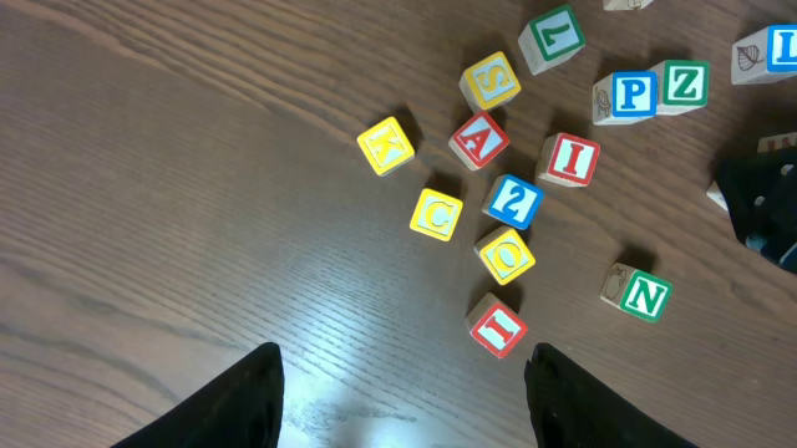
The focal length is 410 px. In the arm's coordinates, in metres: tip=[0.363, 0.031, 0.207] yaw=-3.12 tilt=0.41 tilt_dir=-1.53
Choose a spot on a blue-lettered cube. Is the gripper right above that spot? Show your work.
Blue-lettered cube: pixel (513, 200)
Where the gripper would land: (402, 256)
Error right in the image ≈ 0.076 m
Error up in the image ≈ 0.042 m
Image right, in the arm's axes = (cos(yaw), sin(yaw)) = (cos(-3.12), sin(-3.12)) = (-1.000, -0.022)
Image up, in the arm's axes = (-sin(yaw), cos(yaw)) = (0.022, -1.000)
Move = error right × image right + error up × image up = 0.076 × (-1.000, -0.022) + 0.042 × (0.022, -1.000) = (-0.075, -0.044) m
New position = tip + move = (0.363, 0.031) + (-0.075, -0.044) = (0.288, -0.013) m
Distance to move = √((-0.075)² + (-0.044)²) = 0.087 m
Lined up (within 0.02 m)? 0.087 ≥ 0.02, so no
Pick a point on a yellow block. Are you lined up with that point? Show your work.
Yellow block: pixel (386, 147)
Where the gripper would land: (402, 256)
Error right in the image ≈ -0.011 m
Error up in the image ≈ 0.078 m
Image right, in the arm's axes = (cos(yaw), sin(yaw)) = (cos(-3.12), sin(-3.12)) = (-1.000, -0.022)
Image up, in the arm's axes = (-sin(yaw), cos(yaw)) = (0.022, -1.000)
Move = error right × image right + error up × image up = -0.011 × (-1.000, -0.022) + 0.078 × (0.022, -1.000) = (0.013, -0.078) m
New position = tip + move = (0.363, 0.031) + (0.013, -0.078) = (0.376, -0.047) m
Distance to move = √(0.013² + (-0.078)²) = 0.079 m
Lined up (within 0.02 m)? 0.079 ≥ 0.02, so no
